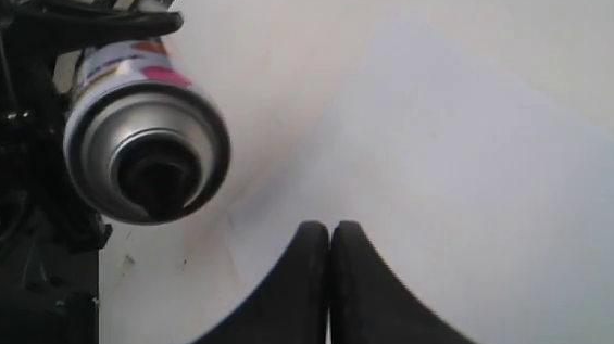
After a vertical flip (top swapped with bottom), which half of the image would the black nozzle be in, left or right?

left

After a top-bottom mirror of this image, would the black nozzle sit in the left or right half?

left

